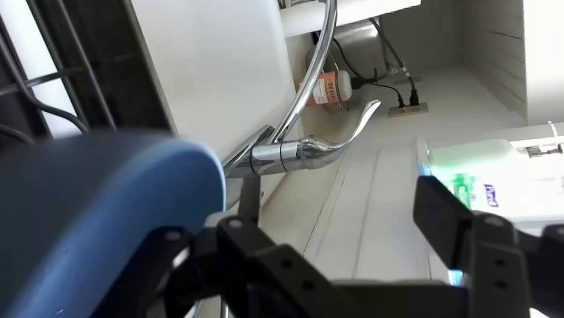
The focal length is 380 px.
Query: What's the range from the camera to the spot at 515,107, in cm? Reply in plain English.
Result: From the viewpoint of this photo, the spot at 515,107 is 91 centimeters away.
Query: How far does the camera sit from the spot at 384,243, in cm? Reply in plain English.
Result: Measured from the camera, the spot at 384,243 is 56 centimeters away.
Query: What's the distance between the spot at 321,197 and the spot at 519,168, in cm? Reply in plain English.
Result: The distance separating the spot at 321,197 and the spot at 519,168 is roughly 33 centimeters.
Query: how far away is the spot at 32,48 from the camera in this shot
Report lengths in cm. Reply in plain English.
Result: The distance between the lens and the spot at 32,48 is 21 centimeters.
Query: Estimate how far from the lens the spot at 289,157 is. Report lengths in cm. Reply in plain English.
Result: The spot at 289,157 is at a depth of 54 centimeters.
Query: What depth would a depth sensor at the camera report for the spot at 374,58, in cm? Reply in plain English.
Result: Seen from the camera, the spot at 374,58 lies at a depth of 114 centimeters.
Query: how far is it the spot at 384,243 to the spot at 289,157
Report lengths in cm. Reply in plain English.
Result: The spot at 384,243 and the spot at 289,157 sit about 18 centimeters from each other.
Query: How far into the scene is the spot at 321,197, counting from the camera, in cm? Reply in plain English.
Result: Relative to the camera, the spot at 321,197 sits at a depth of 74 centimeters.
